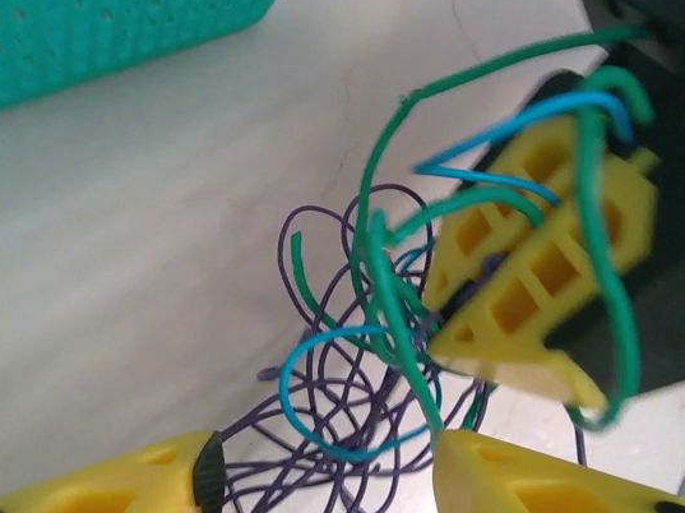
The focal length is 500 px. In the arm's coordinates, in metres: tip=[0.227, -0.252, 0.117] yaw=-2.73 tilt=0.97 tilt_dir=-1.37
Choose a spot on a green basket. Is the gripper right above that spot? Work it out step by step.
Green basket: at (5, 33)
Going straight down, the gripper lands at: (246, 492)
Error right in the picture: about -0.098 m
Error up in the picture: about 0.135 m
Picture right, in the arm's axes = (cos(yaw), sin(yaw)) = (cos(-2.73), sin(-2.73)) = (-0.916, -0.400)
Picture up, in the arm's axes = (-sin(yaw), cos(yaw)) = (0.400, -0.916)
Move = error right * picture right + error up * picture up = -0.098 * (-0.916, -0.400) + 0.135 * (0.400, -0.916) = (0.144, -0.084) m
Target = tip + move = (0.227, -0.252) + (0.144, -0.084) = (0.371, -0.336) m
Distance to move = sqrt(0.144^2 + (-0.084)^2) = 0.167 m
Lined up (within 0.02 m)? 0.167 >= 0.02, so no
